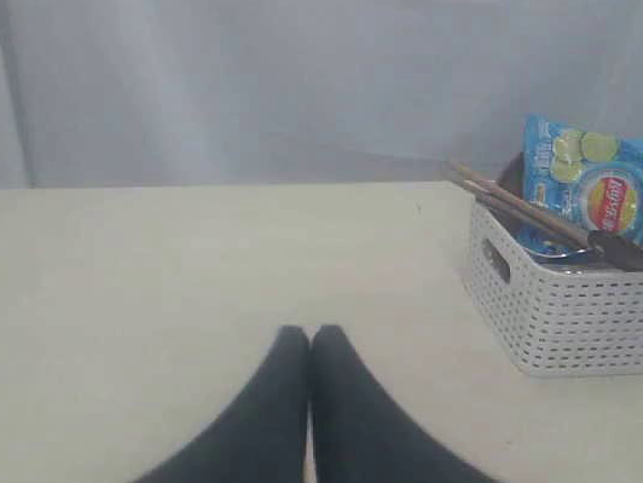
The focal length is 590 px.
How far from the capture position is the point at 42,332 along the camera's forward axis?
17.82 inches

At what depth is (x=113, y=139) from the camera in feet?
2.61

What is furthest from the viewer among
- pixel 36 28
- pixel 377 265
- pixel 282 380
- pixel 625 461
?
pixel 36 28

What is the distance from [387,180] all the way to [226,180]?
23.3cm

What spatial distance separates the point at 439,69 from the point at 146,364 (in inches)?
22.83

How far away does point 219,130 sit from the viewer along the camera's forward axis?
809mm

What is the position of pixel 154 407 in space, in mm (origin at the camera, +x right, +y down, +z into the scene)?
(-109, 107, 390)

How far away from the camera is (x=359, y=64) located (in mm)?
798

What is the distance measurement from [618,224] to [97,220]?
18.93 inches

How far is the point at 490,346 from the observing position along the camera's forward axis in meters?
0.45

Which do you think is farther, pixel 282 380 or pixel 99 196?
pixel 99 196

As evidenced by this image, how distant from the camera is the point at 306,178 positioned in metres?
0.86

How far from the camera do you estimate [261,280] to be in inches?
20.61

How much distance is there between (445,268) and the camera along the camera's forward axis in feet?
1.80

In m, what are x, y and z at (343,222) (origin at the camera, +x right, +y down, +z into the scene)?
(0.023, -0.020, 0.623)

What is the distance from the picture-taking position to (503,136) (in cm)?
86.0

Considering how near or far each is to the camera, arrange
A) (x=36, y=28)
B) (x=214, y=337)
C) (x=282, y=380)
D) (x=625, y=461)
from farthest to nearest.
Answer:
(x=36, y=28)
(x=214, y=337)
(x=625, y=461)
(x=282, y=380)

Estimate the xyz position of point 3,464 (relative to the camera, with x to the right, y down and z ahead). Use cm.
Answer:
(-18.5, 12.9, 35.1)

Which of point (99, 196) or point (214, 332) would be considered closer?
point (214, 332)

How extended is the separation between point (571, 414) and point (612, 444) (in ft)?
0.09

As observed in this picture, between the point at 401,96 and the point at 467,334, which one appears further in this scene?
the point at 401,96

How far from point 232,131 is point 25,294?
1.291 ft

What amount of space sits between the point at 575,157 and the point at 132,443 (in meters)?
0.39
